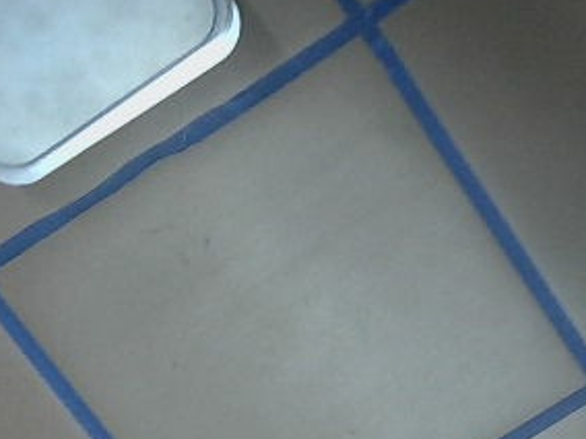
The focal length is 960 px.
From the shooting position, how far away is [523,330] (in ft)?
1.66

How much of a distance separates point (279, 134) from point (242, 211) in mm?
44

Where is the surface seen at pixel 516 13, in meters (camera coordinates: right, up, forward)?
(0.113, 0.104, 0.476)

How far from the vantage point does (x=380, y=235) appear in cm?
49.8

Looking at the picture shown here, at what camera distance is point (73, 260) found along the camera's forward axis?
0.50m

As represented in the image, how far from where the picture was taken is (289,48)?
1.580 feet

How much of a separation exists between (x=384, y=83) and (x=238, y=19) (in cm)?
8.1

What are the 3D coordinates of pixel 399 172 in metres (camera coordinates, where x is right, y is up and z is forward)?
(0.055, 0.025, 0.492)

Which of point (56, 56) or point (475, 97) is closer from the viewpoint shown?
point (56, 56)

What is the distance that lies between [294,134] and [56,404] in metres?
0.19

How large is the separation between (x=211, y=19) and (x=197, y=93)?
2.08 inches

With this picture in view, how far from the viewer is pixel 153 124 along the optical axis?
0.49 m

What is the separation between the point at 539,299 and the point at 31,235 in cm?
26.7

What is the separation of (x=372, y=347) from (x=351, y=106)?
0.423ft

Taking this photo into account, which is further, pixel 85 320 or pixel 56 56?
pixel 85 320

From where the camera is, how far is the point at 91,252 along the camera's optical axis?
503 millimetres

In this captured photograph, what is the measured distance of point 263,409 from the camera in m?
0.52

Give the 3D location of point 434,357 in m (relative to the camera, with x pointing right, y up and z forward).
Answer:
(0.076, -0.074, 0.509)

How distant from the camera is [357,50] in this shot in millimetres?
481

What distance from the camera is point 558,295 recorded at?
502 millimetres
